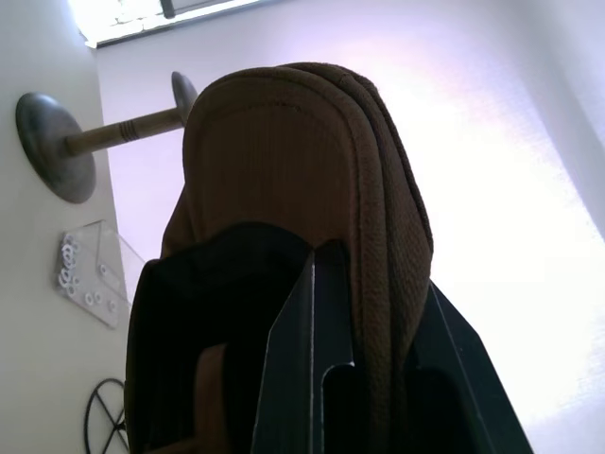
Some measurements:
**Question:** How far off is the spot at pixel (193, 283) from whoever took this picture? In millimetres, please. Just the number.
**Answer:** 143

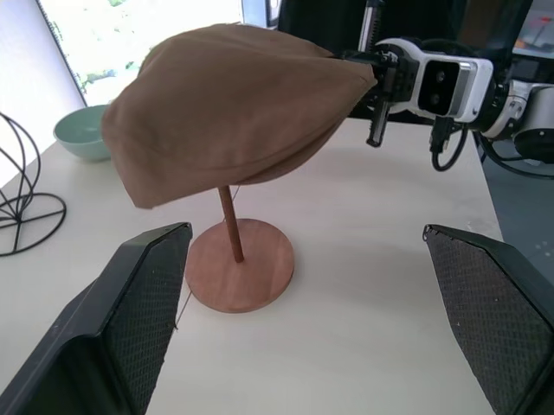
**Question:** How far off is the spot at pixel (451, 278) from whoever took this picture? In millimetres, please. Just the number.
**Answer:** 87

